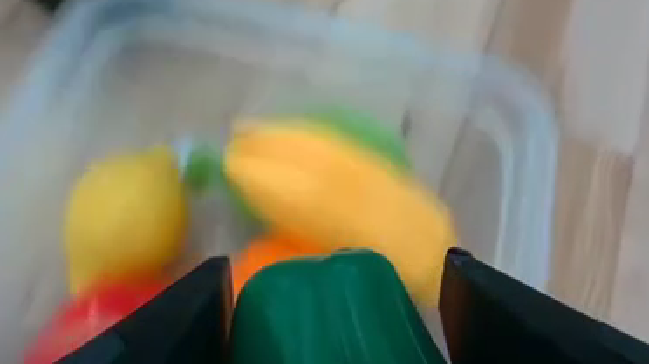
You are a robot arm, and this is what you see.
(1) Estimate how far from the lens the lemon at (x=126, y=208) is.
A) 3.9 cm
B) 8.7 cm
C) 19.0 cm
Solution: C
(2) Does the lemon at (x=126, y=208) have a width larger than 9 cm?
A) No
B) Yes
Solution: A
